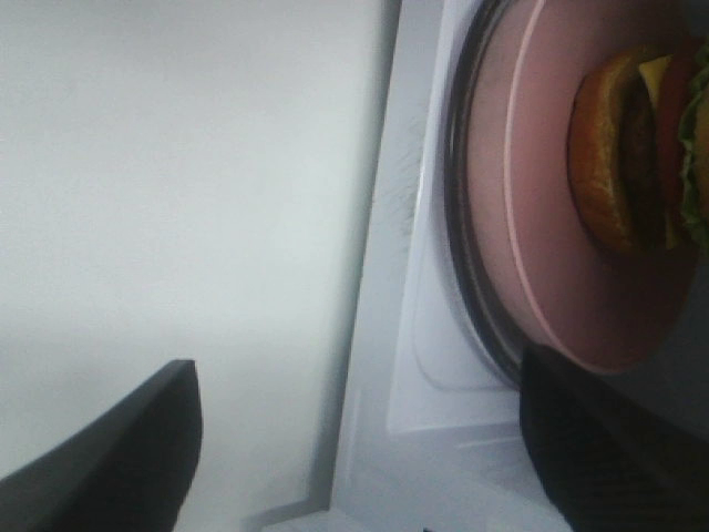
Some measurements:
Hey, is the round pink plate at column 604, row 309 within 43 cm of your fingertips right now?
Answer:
Yes
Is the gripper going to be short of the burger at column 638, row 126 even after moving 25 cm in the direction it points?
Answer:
No
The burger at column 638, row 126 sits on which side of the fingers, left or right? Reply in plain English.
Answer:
With the gripper as reference, the burger at column 638, row 126 sits to the right.
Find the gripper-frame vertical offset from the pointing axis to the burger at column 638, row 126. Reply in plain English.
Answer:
On the wrist cam picture, the burger at column 638, row 126 is away from where the fingers aim, vertically, by 3.9 cm up.
